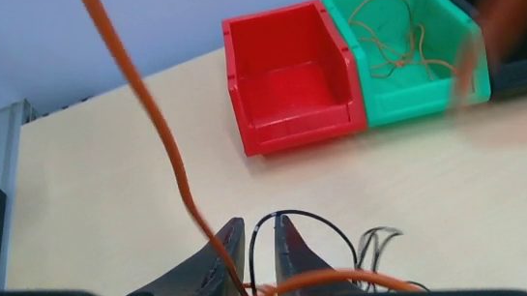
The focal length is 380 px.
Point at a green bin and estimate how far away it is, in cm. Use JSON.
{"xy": [406, 33], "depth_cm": 47.5}
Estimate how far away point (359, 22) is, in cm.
46.0
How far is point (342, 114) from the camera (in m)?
0.362
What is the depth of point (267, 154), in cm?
40.0
